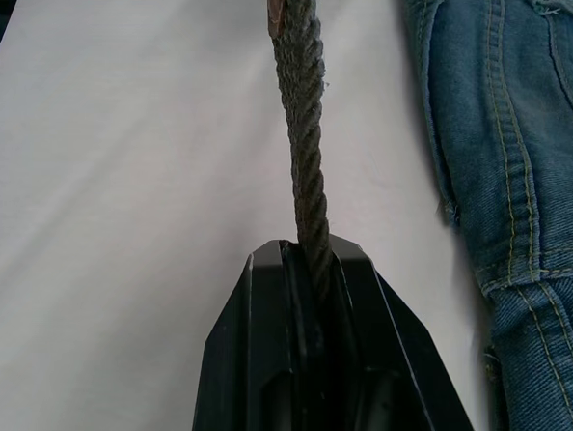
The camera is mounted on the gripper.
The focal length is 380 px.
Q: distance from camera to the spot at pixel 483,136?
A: I'd estimate 19.4 cm.
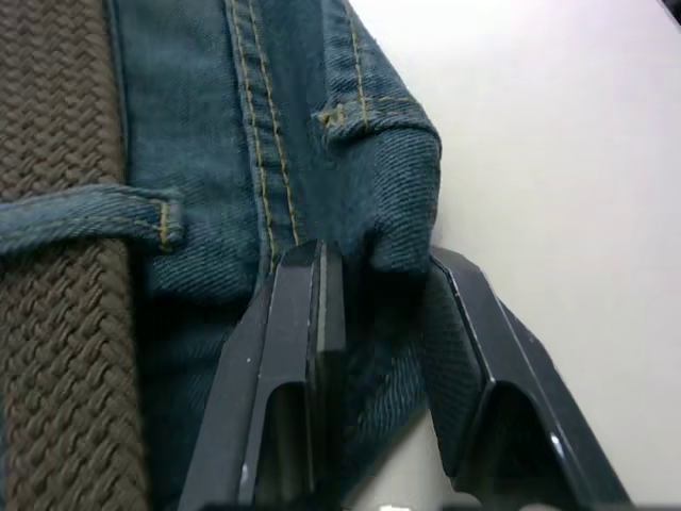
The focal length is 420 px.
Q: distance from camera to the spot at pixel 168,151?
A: I'd estimate 10.6 cm.
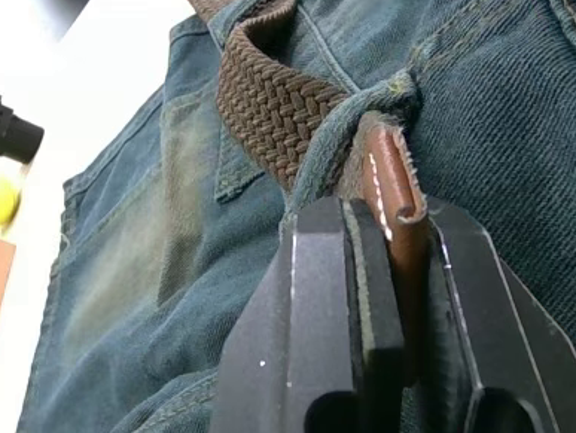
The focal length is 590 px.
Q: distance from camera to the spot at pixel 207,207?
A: I'd estimate 27.1 cm.
